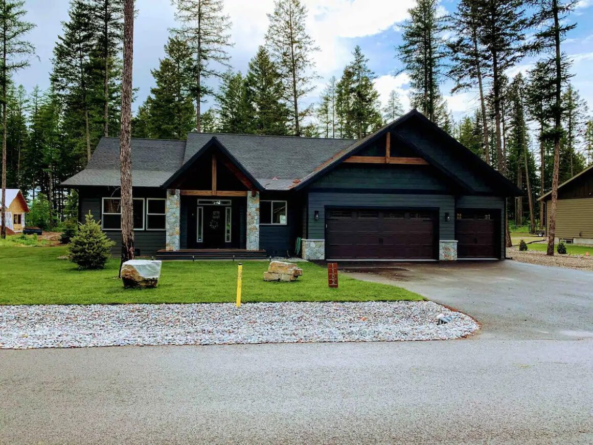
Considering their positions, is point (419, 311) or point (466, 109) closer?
point (419, 311)

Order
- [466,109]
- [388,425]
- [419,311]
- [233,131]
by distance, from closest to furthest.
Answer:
[388,425] < [419,311] < [466,109] < [233,131]

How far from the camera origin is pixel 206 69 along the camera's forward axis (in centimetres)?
2712

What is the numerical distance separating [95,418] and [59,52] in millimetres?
34479

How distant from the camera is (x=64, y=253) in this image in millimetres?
17578

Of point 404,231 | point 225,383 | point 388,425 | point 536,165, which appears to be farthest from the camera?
point 536,165

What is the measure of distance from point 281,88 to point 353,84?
24.2 ft

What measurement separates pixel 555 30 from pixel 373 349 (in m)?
21.1

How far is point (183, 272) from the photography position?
39.7 feet

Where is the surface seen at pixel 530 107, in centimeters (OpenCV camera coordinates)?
(1713, -841, 2916)

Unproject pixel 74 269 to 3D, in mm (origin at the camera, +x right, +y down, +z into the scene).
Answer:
(-6956, 1484, 12492)

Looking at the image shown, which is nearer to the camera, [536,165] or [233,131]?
[233,131]

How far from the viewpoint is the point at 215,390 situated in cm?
383

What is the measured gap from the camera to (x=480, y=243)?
59.8 ft

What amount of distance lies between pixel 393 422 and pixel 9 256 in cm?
1892

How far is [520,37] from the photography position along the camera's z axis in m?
21.4

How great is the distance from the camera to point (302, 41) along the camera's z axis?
30344 mm

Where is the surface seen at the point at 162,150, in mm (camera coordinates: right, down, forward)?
(-6870, -3718, 20453)

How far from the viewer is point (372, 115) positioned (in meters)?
34.8

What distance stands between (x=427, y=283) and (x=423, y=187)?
7138 millimetres

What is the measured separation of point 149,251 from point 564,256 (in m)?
19.8

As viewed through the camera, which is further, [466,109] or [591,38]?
[466,109]

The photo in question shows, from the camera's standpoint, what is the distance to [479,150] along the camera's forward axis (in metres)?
44.2
